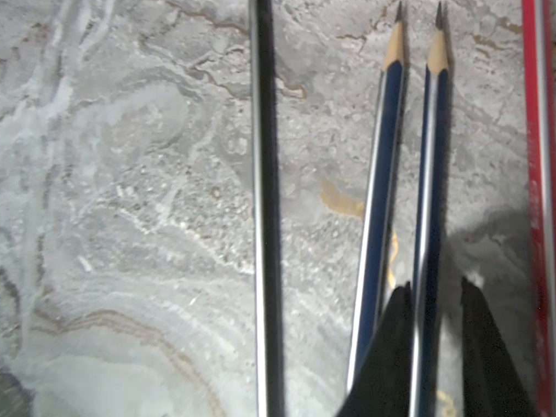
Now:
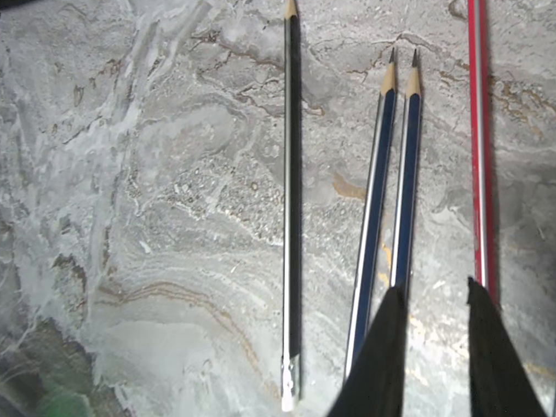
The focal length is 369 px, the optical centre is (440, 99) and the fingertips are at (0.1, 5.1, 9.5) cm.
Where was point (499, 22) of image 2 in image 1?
out of view
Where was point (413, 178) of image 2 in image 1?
[438, 193]
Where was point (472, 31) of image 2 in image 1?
out of view
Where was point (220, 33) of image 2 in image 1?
out of view
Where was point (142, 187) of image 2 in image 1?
[79, 188]
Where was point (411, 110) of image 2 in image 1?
[438, 94]
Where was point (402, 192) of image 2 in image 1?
[425, 213]
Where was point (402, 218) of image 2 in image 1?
[427, 250]
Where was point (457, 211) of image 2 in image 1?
[504, 243]
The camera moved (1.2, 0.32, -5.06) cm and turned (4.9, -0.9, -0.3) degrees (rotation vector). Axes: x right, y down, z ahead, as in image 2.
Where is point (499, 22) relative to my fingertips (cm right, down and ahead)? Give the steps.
In image 1: out of view, so can't triangulate
Estimated depth ≈ 15.4 cm
Right of the camera ≈ 2.5 cm
Down from the camera ≈ -3.0 cm
From the fingertips = (right, down, depth) - fingertips = (2.5, -3.0, 15.4) - (0.1, 5.1, 9.5) = (2.4, -8.1, 5.9) cm
Would the fingertips close on that exact spot? no
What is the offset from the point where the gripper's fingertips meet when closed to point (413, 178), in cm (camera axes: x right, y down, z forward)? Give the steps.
In image 1: (438, 193)
Lens distortion: small
Without the rotation = (438, 193) rotated by (-4.9, 0.9, 0.3) degrees = (443, 227)
Disparity in y = 227 - 178 = 49 px
Pixels from centre = 227 - 99 = 128 px
Depth = (focal length · move down - pixels from centre · move ahead) / disparity = (369 · 0.32 - 128 · (-5.06)) / 49 = (118.08 - (-647.68)) / 49 = 765.76 / 49 = 15.6 cm
Right of the camera ≈ -1.1 cm
Down from the camera ≈ 3.1 cm
From the fingertips = (right, down, depth) - fingertips = (-1.1, 3.1, 15.6) - (0.1, 5.1, 9.5) = (-1.2, -2.0, 6.1) cm
Would the fingertips close on that exact spot? no
